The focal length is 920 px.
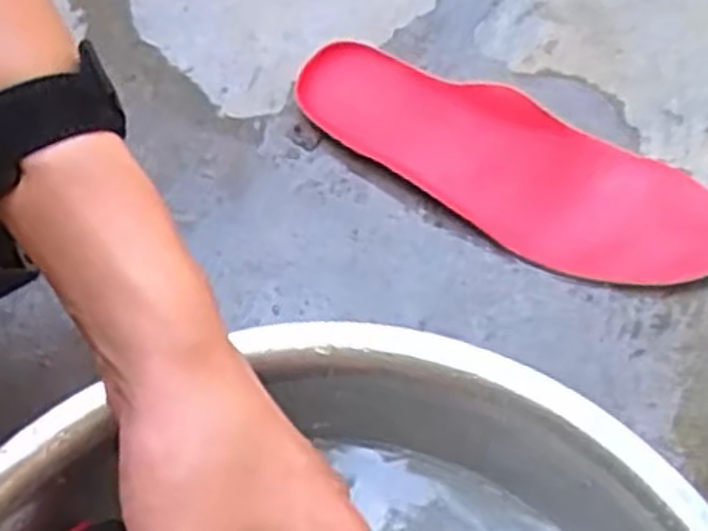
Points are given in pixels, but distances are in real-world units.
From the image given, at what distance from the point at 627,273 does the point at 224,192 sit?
0.229 m

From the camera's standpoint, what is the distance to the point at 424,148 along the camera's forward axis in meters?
0.525

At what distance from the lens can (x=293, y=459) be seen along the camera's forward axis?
0.969 feet

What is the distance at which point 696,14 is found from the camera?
22.71 inches

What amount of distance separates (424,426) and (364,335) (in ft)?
0.162

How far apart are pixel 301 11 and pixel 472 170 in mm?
165

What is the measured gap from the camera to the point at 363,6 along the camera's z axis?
0.585 meters

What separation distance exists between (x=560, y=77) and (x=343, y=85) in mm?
135

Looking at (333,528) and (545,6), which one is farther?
(545,6)

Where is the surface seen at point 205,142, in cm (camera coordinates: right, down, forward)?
(-8.8, -7.3, 55.0)

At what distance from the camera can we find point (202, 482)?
27.6 centimetres

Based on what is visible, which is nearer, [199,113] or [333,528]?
[333,528]

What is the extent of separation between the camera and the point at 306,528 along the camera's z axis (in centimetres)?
28.9

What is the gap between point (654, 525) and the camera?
1.091 feet

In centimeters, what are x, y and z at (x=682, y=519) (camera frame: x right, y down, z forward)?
(11.5, 8.9, 32.5)

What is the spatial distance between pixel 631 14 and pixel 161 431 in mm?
436

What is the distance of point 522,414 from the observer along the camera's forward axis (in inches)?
13.93

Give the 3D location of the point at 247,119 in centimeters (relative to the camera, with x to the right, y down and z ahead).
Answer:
(-6.4, -8.7, 55.4)

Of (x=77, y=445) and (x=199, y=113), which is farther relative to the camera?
(x=199, y=113)

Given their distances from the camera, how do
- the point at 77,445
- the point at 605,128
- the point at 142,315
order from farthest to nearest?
the point at 605,128 > the point at 77,445 > the point at 142,315

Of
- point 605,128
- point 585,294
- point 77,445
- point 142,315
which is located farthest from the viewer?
point 605,128

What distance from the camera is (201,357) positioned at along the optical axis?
0.929 feet

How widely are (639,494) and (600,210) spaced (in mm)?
208
